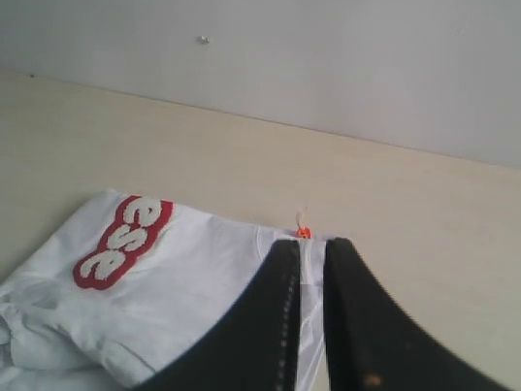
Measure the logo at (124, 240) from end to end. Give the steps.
Physical size ~ 11.9 cm
Endpoints: (90, 287), (155, 199)
Size in the image = sqrt((155 - 90)**2 + (287 - 199)**2) = 109 px
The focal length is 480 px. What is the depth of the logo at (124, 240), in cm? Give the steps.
Depth = focal length * physical size / size in the image = 480 * 11.9 / 109 = 52.4 cm
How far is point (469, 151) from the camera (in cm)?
65.5
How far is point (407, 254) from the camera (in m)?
0.527
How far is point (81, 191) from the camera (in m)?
0.625
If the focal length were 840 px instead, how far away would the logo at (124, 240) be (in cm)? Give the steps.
Depth = focal length * physical size / size in the image = 840 * 11.9 / 109 = 91.7 cm
